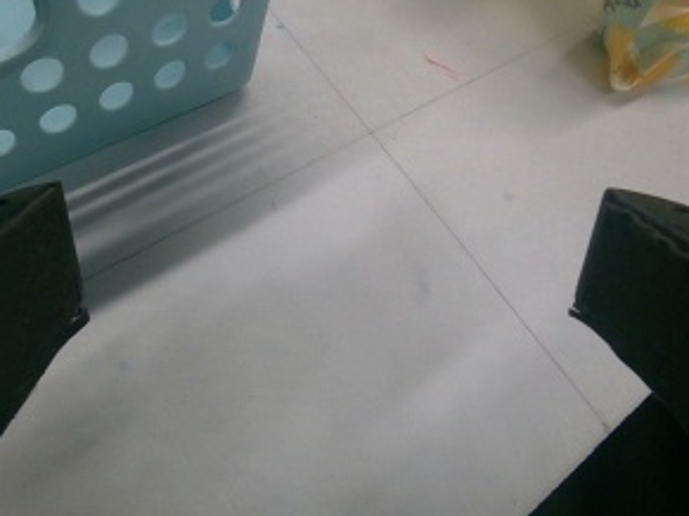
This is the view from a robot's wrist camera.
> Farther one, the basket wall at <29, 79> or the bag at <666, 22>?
My answer is the bag.
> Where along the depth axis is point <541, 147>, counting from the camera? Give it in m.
0.181 meters from the camera.
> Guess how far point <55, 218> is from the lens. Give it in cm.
It's 7.4 centimeters away.
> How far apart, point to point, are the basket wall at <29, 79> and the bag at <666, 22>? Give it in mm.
I'd say 197 millimeters.
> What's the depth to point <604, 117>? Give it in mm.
Depth: 195 millimeters.
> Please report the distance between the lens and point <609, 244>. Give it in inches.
Roughly 3.4 inches from the viewpoint.
